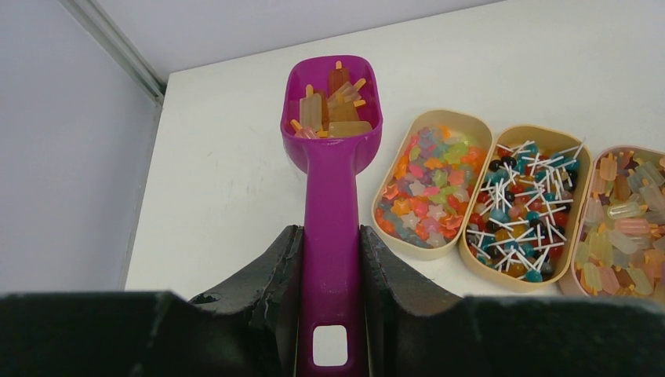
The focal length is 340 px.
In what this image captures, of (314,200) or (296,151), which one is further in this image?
(296,151)

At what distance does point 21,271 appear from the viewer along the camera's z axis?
1.262ft

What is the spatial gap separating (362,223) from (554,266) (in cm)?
21.3

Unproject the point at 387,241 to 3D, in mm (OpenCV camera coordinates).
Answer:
(57, 56, 384)

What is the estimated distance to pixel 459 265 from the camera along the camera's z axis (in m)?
0.384

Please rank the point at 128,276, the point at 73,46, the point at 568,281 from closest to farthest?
the point at 568,281 < the point at 128,276 < the point at 73,46

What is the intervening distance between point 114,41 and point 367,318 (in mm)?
662

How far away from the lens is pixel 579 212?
345mm

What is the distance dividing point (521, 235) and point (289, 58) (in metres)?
0.473

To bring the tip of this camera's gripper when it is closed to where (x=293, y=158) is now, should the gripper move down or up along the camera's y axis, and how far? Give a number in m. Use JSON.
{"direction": "up", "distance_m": 0.036}

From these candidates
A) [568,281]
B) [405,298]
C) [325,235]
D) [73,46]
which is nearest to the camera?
[405,298]

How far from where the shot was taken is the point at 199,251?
0.458m

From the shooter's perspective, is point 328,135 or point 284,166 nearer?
point 328,135

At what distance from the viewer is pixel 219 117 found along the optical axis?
57.5 centimetres

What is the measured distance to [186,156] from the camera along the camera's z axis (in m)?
0.546

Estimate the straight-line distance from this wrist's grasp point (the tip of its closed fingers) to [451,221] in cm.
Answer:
26.3

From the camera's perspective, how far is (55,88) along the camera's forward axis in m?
0.464

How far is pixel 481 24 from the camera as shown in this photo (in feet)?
1.836

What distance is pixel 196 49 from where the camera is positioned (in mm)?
617

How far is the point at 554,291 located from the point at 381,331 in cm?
36.2

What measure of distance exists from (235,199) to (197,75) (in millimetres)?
305

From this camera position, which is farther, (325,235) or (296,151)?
(296,151)

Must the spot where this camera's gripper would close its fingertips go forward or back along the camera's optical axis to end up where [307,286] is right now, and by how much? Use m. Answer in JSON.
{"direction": "back", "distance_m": 0.035}

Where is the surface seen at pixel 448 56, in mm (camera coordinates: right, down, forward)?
(177, -216, 540)

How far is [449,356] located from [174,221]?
1.685ft

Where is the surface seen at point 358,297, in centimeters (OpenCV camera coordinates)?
(0.7, 3.5, 11.2)

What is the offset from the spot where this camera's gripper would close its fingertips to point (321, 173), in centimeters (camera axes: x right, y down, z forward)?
(-0.6, -2.7, 0.2)
